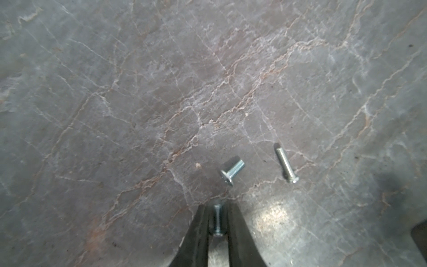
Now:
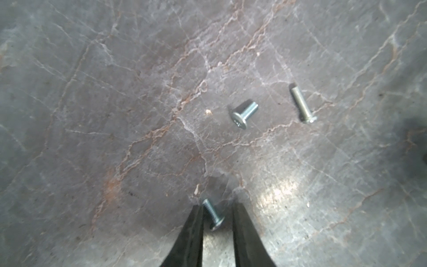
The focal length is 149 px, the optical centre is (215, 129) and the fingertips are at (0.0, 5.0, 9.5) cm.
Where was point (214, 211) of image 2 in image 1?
out of view
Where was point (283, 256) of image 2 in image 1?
out of view
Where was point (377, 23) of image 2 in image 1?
[351, 94]
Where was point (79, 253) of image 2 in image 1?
out of view
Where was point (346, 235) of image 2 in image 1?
out of view
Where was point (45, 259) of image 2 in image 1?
out of view
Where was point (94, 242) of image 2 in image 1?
out of view
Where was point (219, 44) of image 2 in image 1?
[211, 103]
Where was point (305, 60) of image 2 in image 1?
[289, 123]
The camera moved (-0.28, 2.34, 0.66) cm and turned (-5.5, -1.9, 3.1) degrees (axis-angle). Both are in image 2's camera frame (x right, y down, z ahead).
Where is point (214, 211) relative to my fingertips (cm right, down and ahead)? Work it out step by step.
Match in image 1: out of view, so can't triangulate
Depth: about 9.7 cm
Right of the camera: about 0.0 cm
Down from the camera: about 5.0 cm
Offset = (right, down, depth) - fingertips = (0.0, 5.0, 9.7) - (0.0, 5.0, 9.5) = (0.0, 0.0, 0.2) cm
Would closing now pinch that exact spot? yes
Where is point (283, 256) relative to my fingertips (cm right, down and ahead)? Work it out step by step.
Match in image 1: out of view, so can't triangulate
Depth: about 9.9 cm
Right of the camera: about 4.5 cm
Down from the camera: about 7.9 cm
Offset = (right, down, depth) - fingertips = (4.5, 7.9, 9.9) - (0.0, 5.0, 9.5) = (4.5, 2.9, 0.4) cm
Would closing now pinch that exact spot? no
